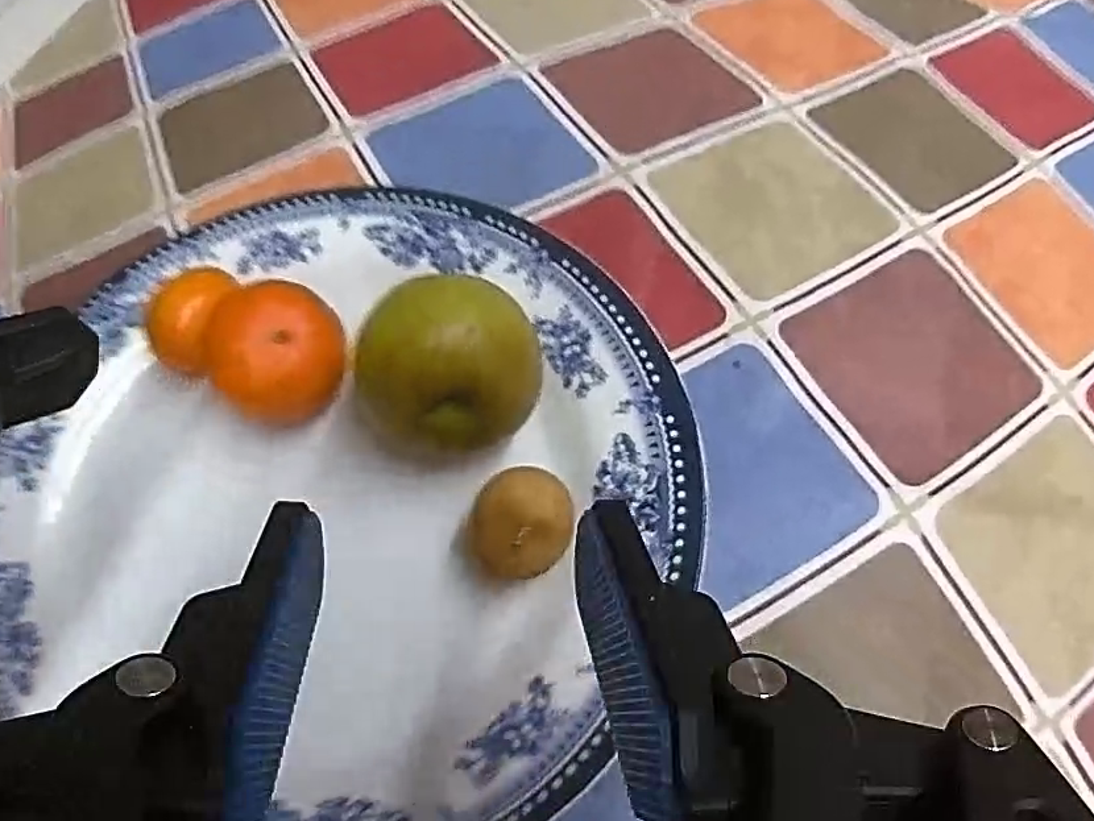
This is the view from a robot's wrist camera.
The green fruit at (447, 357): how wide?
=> Around 4.8 cm.
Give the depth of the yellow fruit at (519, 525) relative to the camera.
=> Around 18.6 cm.
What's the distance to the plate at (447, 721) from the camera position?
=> Around 17.7 cm.
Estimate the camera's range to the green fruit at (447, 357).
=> Around 19.4 cm.
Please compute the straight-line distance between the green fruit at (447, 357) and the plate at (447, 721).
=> Around 8.9 cm.
